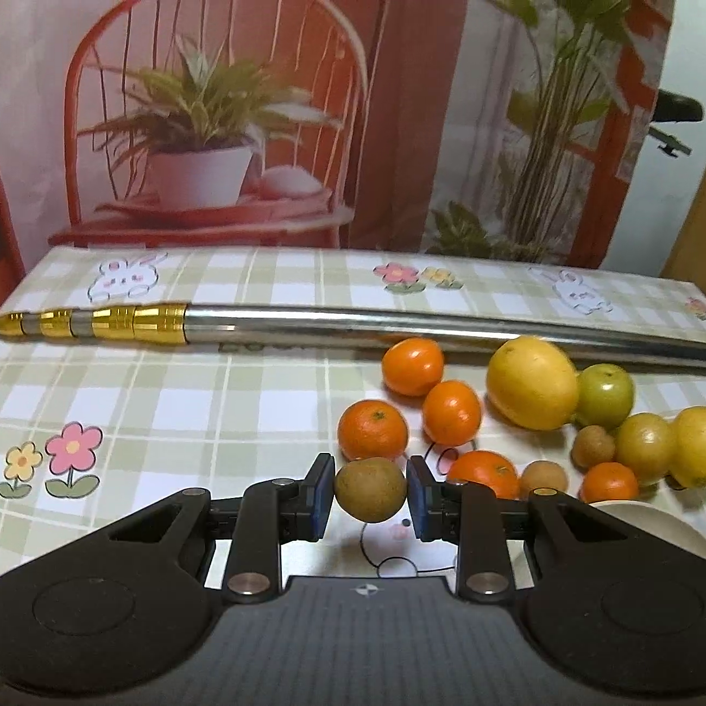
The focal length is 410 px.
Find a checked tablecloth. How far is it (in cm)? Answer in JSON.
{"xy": [159, 413], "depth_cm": 21.3}
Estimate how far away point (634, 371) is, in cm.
29.0
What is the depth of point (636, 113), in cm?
44.3
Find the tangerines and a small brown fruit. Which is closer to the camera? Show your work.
Tangerines: at (373, 429), depth ≈ 19.6 cm
Small brown fruit: at (371, 489), depth ≈ 13.0 cm
Depths: 13.0 < 19.6
Closer: small brown fruit
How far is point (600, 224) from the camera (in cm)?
58.2
